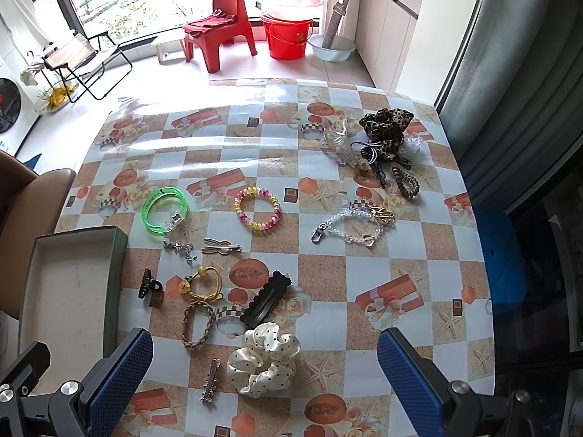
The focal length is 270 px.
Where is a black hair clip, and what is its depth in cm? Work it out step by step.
Location: (274, 288)
Edge pixels: (246, 325), (284, 275)
Span in the image = sqrt((284 - 246)^2 + (325 - 275)^2) = 63 px
Actual span: about 8.0 cm
Distance = focal length * actual span / span in the image = 270 * 8.0 / 63 = 34.3 cm
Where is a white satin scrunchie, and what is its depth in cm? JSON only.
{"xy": [272, 351], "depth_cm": 26.3}
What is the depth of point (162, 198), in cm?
41.0
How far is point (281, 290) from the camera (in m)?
0.340
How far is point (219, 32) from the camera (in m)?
1.193
